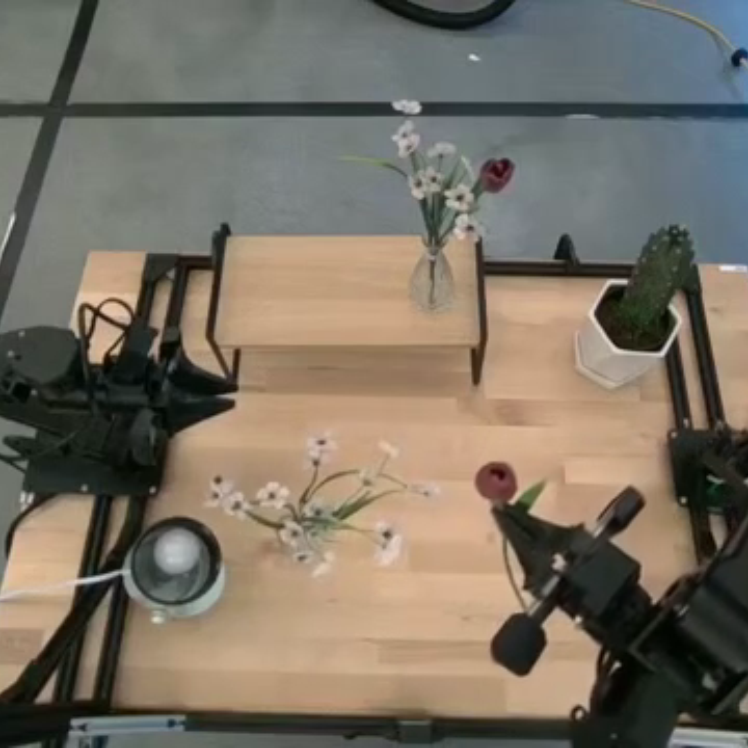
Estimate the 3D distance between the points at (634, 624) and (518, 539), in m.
0.113
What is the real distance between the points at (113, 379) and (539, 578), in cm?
48.7
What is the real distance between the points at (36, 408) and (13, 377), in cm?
23.1
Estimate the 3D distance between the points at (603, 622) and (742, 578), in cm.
11.4
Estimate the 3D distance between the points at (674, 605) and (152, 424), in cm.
50.9
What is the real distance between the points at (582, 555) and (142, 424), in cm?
44.5
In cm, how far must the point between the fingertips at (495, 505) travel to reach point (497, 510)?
0.8
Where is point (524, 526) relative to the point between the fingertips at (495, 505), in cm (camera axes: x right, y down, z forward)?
2.5, 1.7, -0.9
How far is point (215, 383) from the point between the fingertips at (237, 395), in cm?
3.2
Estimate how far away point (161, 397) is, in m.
0.720
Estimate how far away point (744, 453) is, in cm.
65.8
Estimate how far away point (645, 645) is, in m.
0.507
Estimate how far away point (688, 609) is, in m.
0.489
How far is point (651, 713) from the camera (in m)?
0.472
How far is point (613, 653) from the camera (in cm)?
54.3
